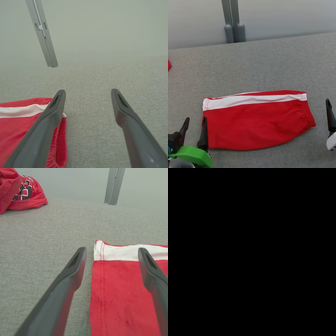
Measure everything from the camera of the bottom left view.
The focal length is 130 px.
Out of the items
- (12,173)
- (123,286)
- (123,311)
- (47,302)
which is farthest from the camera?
(12,173)

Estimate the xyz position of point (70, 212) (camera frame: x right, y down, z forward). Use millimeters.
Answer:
(-34, -99, 329)

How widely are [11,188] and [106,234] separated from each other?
209 millimetres

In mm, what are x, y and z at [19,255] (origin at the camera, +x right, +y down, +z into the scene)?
(-100, 5, 222)

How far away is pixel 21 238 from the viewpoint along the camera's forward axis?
0.825 feet

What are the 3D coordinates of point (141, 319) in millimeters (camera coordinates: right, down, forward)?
(66, 79, 143)

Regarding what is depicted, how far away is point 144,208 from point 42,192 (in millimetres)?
592

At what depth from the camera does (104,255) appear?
206 mm

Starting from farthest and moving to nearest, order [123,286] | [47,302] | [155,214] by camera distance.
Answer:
1. [155,214]
2. [123,286]
3. [47,302]

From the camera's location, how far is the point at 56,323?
0.063 meters

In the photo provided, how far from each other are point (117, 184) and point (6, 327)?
2.268ft

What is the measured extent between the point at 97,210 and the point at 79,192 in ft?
1.253

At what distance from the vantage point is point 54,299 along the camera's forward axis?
68 mm

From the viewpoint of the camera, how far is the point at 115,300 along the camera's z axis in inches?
6.35

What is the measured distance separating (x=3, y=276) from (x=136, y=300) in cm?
18.2

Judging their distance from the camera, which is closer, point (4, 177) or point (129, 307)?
point (129, 307)

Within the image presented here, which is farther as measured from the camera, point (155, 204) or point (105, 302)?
point (155, 204)

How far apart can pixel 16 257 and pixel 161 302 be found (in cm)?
21.5

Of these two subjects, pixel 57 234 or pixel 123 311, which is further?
pixel 57 234

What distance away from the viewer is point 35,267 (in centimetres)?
20.7

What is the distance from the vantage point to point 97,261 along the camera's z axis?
20.2 centimetres

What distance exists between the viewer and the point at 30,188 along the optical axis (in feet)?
1.078

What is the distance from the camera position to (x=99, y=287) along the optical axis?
6.81 inches
